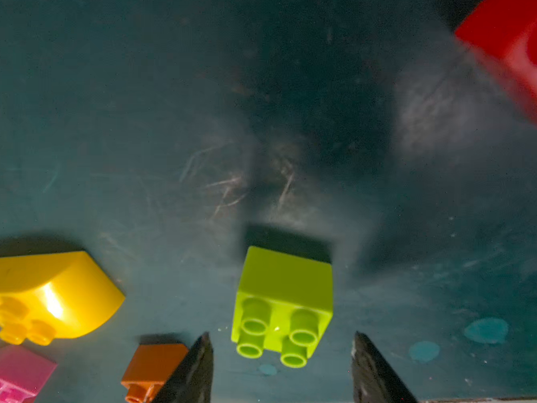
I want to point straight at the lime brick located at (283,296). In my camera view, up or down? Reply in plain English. To face the lime brick located at (283,296) head-on, the arm should shift in its camera frame up.
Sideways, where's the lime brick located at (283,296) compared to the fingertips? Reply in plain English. The side-to-side move that centers the gripper on the lime brick located at (283,296) is 0.2 cm to the right.
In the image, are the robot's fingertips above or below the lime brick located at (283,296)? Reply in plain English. In the image, the robot's fingertips are below the lime brick located at (283,296).
